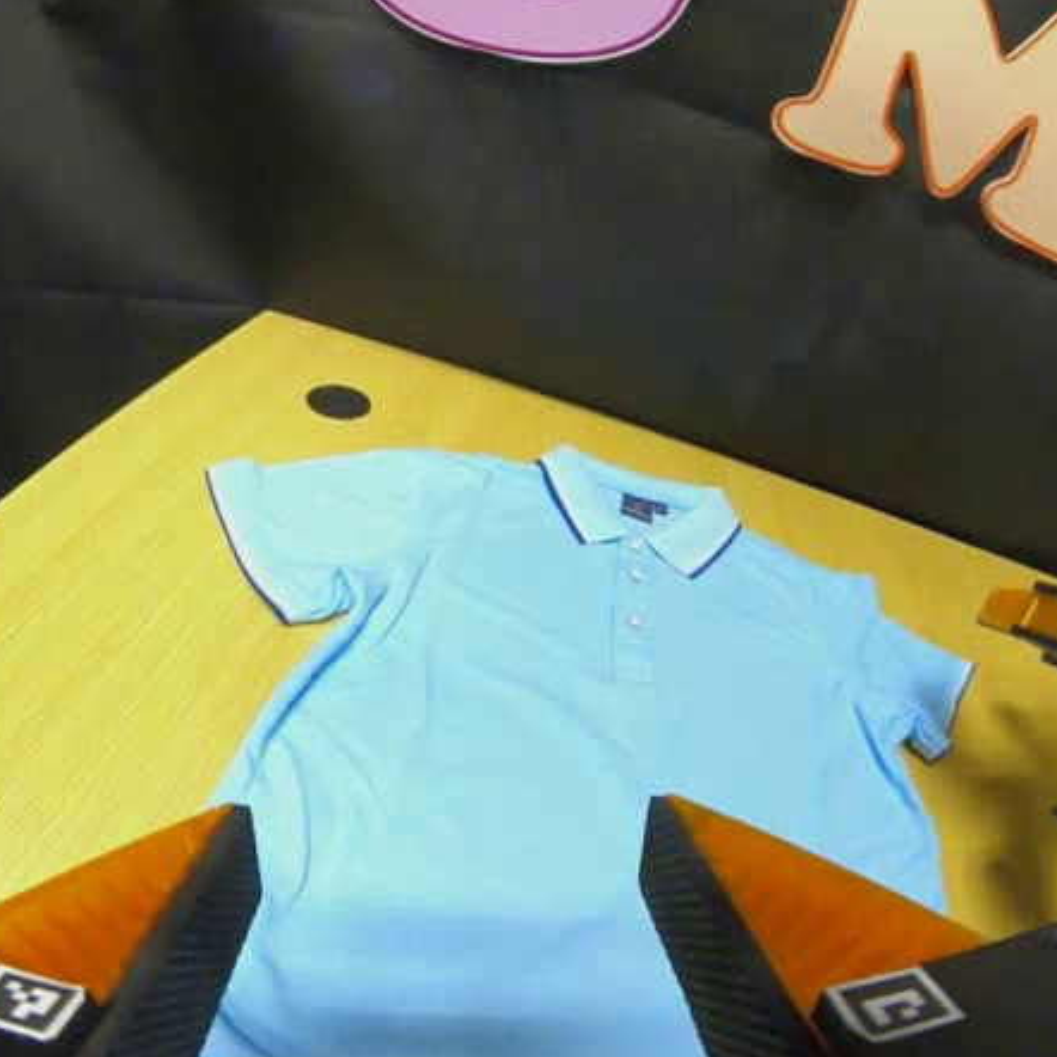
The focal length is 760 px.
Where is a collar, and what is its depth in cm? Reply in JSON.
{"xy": [587, 486], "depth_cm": 55.4}
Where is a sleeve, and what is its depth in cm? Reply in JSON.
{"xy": [321, 517], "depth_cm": 47.1}
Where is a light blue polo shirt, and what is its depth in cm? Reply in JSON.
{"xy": [596, 654], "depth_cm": 42.8}
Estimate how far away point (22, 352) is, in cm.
67.4
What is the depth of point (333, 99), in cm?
52.9
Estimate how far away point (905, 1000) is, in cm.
6.1
